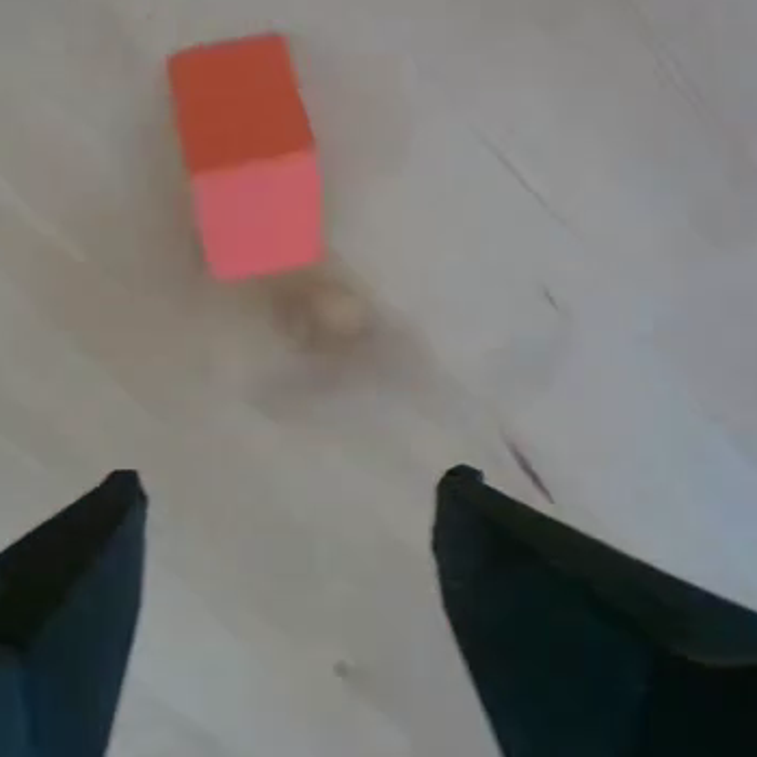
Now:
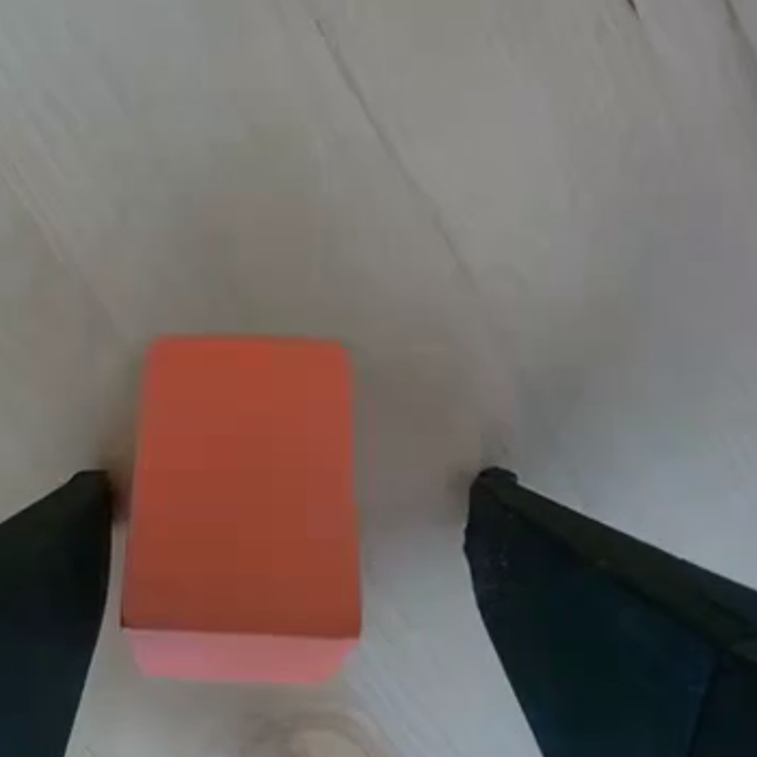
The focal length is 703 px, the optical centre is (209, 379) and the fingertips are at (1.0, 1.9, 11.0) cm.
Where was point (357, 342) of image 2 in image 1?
[290, 30]
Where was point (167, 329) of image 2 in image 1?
[181, 41]
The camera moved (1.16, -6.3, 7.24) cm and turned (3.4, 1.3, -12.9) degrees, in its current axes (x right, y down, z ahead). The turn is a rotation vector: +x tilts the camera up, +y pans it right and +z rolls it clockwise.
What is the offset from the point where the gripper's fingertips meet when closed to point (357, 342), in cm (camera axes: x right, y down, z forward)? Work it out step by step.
In image 1: (290, 30)
Lens distortion: small
With the camera's turn undone = (290, 30) rotated by (-3.4, -1.3, 12.9) degrees = (341, 105)
Parallax in y = 105 − 342 = -237 px
Pixels from centre = 105 − 379 = -274 px
Depth = (focal length × move down − pixels from centre × move ahead) / parallax = (703 × (-6.3) − (-274) × 7.24) / (-237) = (-4428.9 − (-1983.76)) / (-237) = -2445.14 / (-237) = 10.3 cm
Right of the camera = (x − centre x) × depth / focal length = (357 − 209) × 10.3 / 703 = 2.2 cm
Down from the camera = (y − centre y) × depth / focal length = (342 − 379) × 10.3 / 703 = -0.5 cm
From the fingertips = (right, down, depth) − fingertips = (2.2, -0.5, 10.3) − (1.0, 1.9, 11.0) = (1.2, -2.4, -0.7) cm
Is that point where the fingertips would close? no
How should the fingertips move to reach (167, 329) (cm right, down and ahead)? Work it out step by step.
In image 1: (181, 41)
Lens distortion: small
With the camera's turn undone = (181, 41) rotated by (-3.4, -1.3, 12.9) degrees = (236, 91)
Parallax in y = 91 − 329 = -238 px
Pixels from centre = 91 − 379 = -288 px
Depth = (focal length × move down − pixels from centre × move ahead) / parallax = (703 × (-6.3) − (-288) × 7.24) / (-238) = (-4428.9 − (-2085.12)) / (-238) = -2343.78 / (-238) = 9.8 cm
Right of the camera = (x − centre x) × depth / focal length = (167 − 209) × 9.8 / 703 = -0.6 cm
Down from the camera = (y − centre y) × depth / focal length = (329 − 379) × 9.8 / 703 = -0.7 cm
From the fingertips = (right, down, depth) − fingertips = (-0.6, -0.7, 9.8) − (1.0, 1.9, 11.0) = (-1.6, -2.6, -1.2) cm
Is that point where the fingertips would close? no
